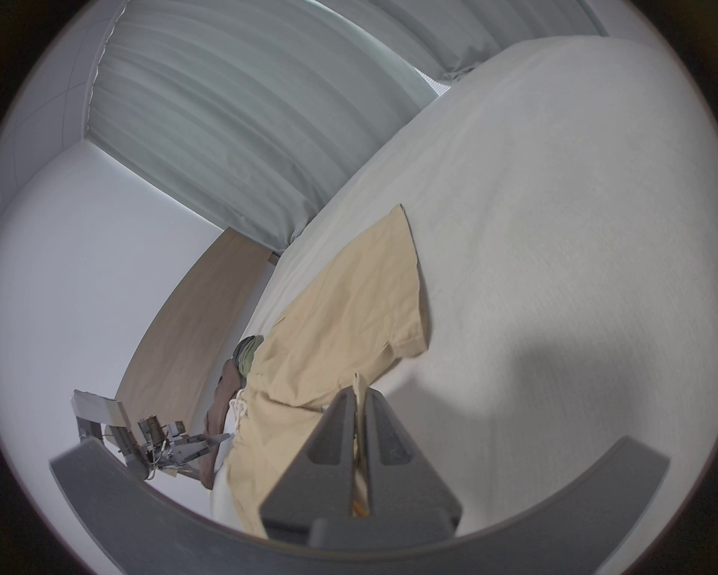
Q: Guess how far the spot at pixel (x=214, y=238) is from the lens.
A: 120.4 centimetres
Q: Work out how much farther the spot at pixel (x=430, y=258) lies from the camera than the spot at pixel (x=422, y=370) does.
A: 5.0 centimetres
Q: how far away is the spot at pixel (x=275, y=267) from the camera in this shot
A: 140.0 centimetres
Q: If I'm looking through this camera, how far away is the spot at pixel (x=358, y=362)?
A: 15.6 centimetres
Q: How far from the camera would you say the spot at pixel (x=528, y=213) is?
A: 10.6 centimetres
Q: Camera distance of the spot at pixel (x=299, y=216)?
A: 119.7 centimetres
Q: Length of the straight line joining the spot at pixel (x=299, y=216) and the spot at pixel (x=275, y=267)?
A: 44.6 centimetres
